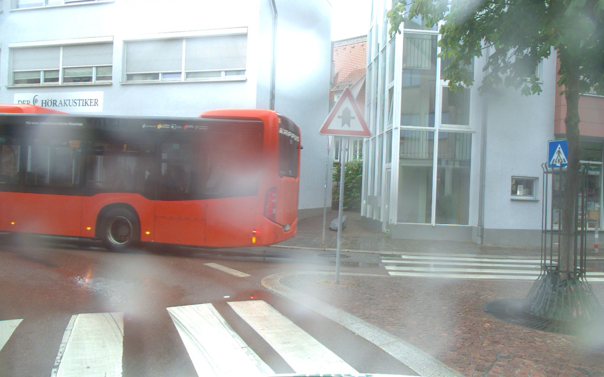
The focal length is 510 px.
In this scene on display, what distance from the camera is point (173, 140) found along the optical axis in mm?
10536

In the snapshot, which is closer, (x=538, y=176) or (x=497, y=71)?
(x=497, y=71)

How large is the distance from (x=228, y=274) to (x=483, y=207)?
961cm

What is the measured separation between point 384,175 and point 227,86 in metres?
5.99

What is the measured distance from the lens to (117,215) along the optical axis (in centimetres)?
1088

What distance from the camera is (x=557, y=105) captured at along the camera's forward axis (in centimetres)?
1602

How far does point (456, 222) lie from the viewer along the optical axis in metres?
18.2

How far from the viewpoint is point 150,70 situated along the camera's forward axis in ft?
56.3

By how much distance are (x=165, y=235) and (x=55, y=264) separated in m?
2.33

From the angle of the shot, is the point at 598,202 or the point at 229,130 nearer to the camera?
the point at 229,130

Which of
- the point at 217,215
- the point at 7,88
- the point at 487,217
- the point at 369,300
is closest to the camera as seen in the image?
the point at 369,300

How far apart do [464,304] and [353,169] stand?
20.2 m

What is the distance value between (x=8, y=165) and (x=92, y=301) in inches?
226

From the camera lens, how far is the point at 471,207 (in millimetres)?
16364

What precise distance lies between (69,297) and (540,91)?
10010mm

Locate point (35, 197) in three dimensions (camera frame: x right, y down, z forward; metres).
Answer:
(-5.97, 0.24, 11.15)

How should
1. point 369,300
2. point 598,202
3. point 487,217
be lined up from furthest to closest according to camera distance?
point 598,202
point 487,217
point 369,300

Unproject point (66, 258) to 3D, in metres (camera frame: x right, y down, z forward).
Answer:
(-5.15, 1.50, 10.87)

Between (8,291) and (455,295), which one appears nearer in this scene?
(455,295)

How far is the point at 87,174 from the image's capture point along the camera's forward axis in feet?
35.9

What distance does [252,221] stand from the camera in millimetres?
10216

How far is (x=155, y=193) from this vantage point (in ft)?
34.7

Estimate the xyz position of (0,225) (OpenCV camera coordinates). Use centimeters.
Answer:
(-685, 85, 1134)
